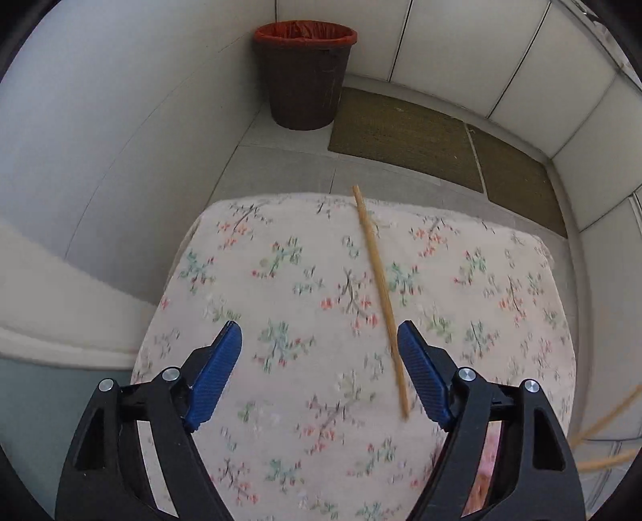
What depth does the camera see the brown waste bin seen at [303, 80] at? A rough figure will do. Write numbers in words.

Four hundred ninety-three millimetres.

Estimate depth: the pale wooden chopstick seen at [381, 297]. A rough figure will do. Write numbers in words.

Two hundred twenty-three millimetres.

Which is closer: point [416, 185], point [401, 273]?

Point [401, 273].

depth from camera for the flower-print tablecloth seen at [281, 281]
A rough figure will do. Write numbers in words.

Two hundred twenty-eight millimetres.

